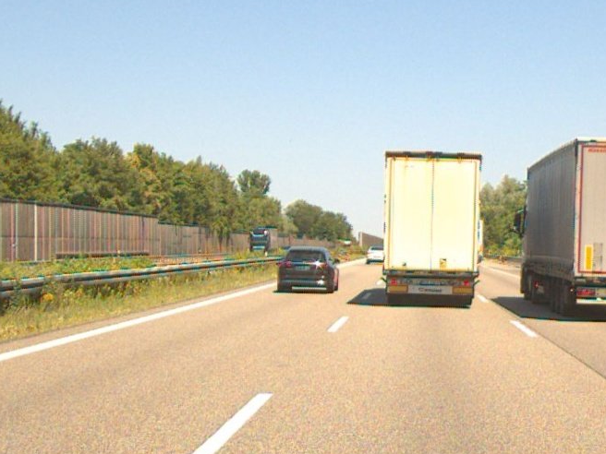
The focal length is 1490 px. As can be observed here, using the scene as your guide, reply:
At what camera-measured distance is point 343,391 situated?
1607cm

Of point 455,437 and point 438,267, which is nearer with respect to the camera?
point 455,437

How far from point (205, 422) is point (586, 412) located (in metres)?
3.64

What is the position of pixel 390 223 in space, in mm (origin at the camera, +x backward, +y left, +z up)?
(-38498, -2272, 77)

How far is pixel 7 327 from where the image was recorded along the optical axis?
25.6 metres

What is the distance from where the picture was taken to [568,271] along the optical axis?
3482 centimetres

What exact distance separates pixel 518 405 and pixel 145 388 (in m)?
4.23

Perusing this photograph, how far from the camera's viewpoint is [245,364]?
64.8 feet

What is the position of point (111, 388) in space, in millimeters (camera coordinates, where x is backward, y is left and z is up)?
(-16253, 2033, -1655)

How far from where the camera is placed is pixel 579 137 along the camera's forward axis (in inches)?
1312

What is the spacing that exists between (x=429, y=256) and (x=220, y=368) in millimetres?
20395

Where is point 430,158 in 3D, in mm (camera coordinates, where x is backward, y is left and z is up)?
(-38830, -3310, 1717)

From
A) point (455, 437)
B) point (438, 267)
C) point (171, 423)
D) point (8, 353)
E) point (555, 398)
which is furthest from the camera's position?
point (438, 267)

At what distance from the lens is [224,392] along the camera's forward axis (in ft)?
52.0

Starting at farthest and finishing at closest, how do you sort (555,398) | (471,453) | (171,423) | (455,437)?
(555,398) → (171,423) → (455,437) → (471,453)

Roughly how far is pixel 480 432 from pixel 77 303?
955 inches

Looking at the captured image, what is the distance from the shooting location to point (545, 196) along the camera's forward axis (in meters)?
41.3

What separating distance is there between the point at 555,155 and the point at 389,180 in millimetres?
4447

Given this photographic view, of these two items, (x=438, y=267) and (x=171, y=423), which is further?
(x=438, y=267)

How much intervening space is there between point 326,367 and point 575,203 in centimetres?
1616

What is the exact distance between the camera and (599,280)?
32277mm

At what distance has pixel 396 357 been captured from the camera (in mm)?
21045

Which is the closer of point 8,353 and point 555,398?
point 555,398
